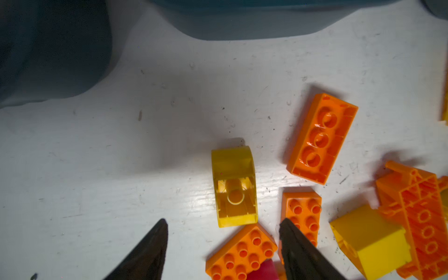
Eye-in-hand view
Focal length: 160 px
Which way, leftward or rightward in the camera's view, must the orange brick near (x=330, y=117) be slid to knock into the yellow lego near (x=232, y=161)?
leftward

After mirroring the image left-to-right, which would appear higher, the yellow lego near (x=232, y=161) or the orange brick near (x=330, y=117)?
the orange brick

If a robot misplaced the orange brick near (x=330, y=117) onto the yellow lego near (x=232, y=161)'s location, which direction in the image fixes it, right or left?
right

